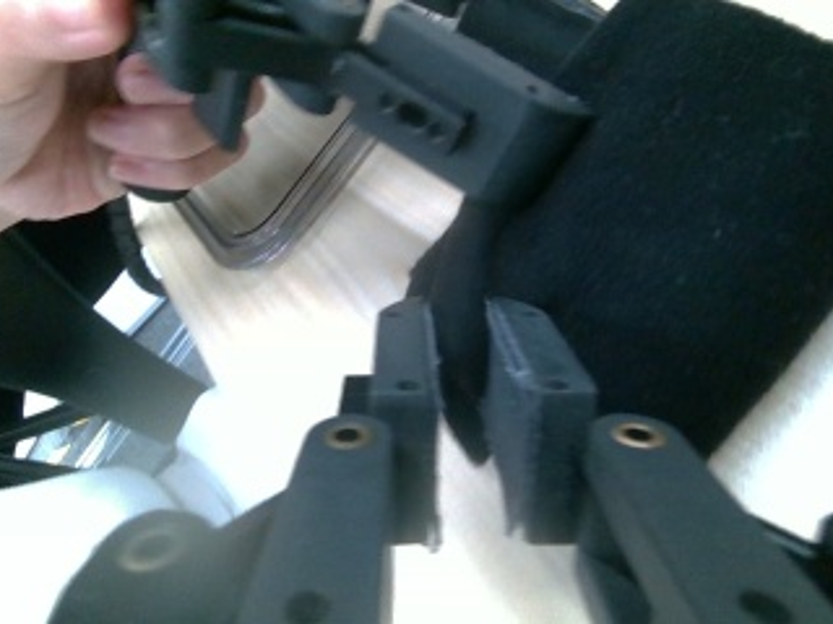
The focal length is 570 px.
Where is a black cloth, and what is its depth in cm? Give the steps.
Location: (766, 146)
Opposite edges: (568, 162), (801, 345)
Size in the image = sqrt((801 - 568)**2 + (345 - 162)**2) = 296 px
Physical size ~ 5.5 cm
Distance from the camera = focal length * physical size / size in the image = 570 * 5.5 / 296 = 10.6 cm
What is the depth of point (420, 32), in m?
0.096
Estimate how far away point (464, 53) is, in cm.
9.6
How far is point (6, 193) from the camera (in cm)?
18.4
